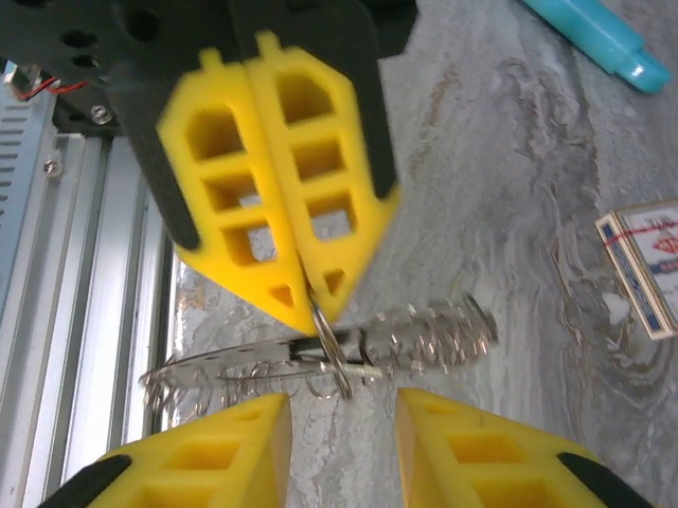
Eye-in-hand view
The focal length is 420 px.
**Give me the fingertip distance to the turquoise pen.**
39.2 centimeters

